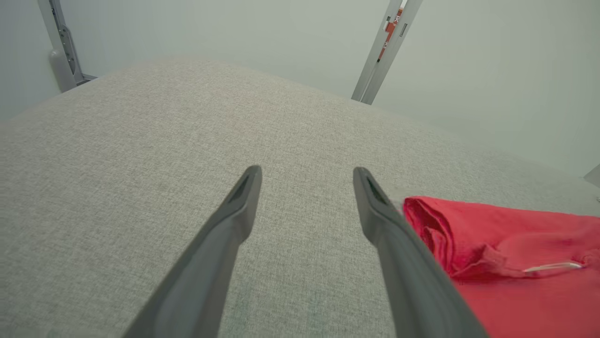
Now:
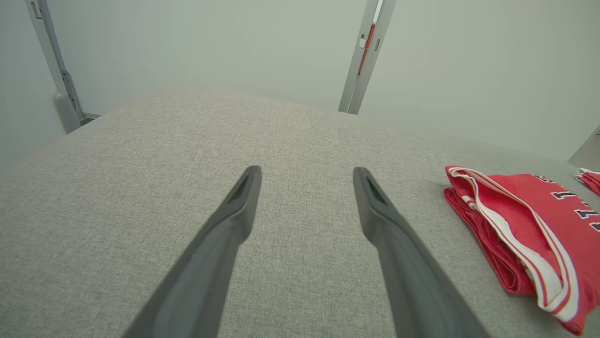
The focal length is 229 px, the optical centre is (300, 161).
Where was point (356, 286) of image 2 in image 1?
[363, 321]
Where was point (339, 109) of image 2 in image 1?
[353, 95]
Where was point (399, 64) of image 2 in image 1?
[424, 54]
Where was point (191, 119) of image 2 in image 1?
[189, 94]
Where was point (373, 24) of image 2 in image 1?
[400, 9]
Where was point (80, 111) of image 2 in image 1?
[80, 72]
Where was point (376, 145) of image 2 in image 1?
[395, 144]
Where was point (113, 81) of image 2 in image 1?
[115, 42]
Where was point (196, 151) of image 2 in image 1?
[190, 133]
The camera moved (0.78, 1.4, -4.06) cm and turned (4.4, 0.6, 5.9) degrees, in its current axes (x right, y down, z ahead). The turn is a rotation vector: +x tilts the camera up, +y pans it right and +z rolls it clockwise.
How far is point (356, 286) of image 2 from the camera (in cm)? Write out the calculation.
In image 1: (363, 321)
Lens distortion: small
With the camera's turn undone = (363, 321) rotated by (-4.4, -0.6, -5.9) degrees = (382, 340)
Shift in y = 340 - 286 = 54 px
Pixels from centre = 340 - 161 = 179 px
Depth = (focal length * move down - pixels from centre * move ahead) / shift = (229 * 1.4 - 179 * (-4.06)) / 54 = (320.6 - (-726.74)) / 54 = 1047.34 / 54 = 19.4 cm
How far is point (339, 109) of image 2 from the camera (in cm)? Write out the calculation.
In image 1: (353, 95)
Lens distortion: small
With the camera's turn undone = (353, 95) rotated by (-4.4, -0.6, -5.9) degrees = (343, 109)
Shift in x = 343 - 339 = 4 px, too small to triangulate
Depth: about 83.0 cm
